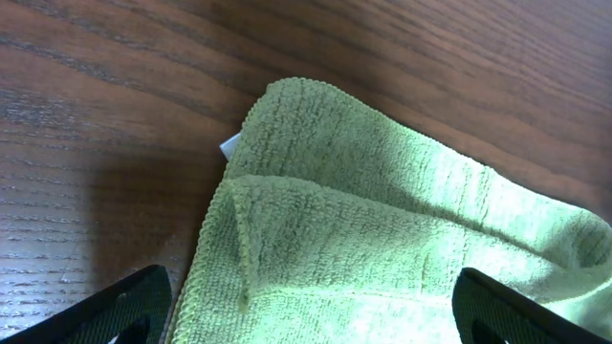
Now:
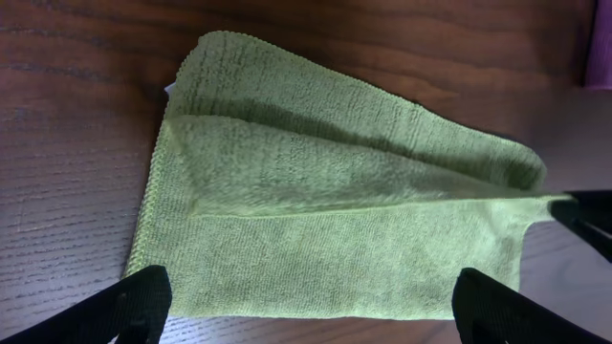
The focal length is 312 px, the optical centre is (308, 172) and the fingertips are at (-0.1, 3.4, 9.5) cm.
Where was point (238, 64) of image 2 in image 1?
[315, 114]
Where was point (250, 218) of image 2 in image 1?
[311, 303]
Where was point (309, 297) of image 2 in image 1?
out of view
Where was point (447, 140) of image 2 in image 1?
[517, 209]
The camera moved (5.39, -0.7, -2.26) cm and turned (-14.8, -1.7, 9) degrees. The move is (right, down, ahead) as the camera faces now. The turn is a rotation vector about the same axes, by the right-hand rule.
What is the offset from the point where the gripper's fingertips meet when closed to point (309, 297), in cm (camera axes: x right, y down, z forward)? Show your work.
Same point in image 1: out of view, so can't triangulate
Estimated depth ≈ 20.0 cm
Right of the camera = (x − centre x) × depth / focal length = (309 − 308) × 20.0 / 312 = 0.1 cm
Down from the camera = (y − centre y) × depth / focal length = (297 − 172) × 20.0 / 312 = 8.0 cm
From the fingertips = (right, down, depth) − fingertips = (0.1, 8.0, 20.0) − (-0.1, 3.4, 9.5) = (0.2, 4.6, 10.5) cm
Would the fingertips close on that exact spot? no
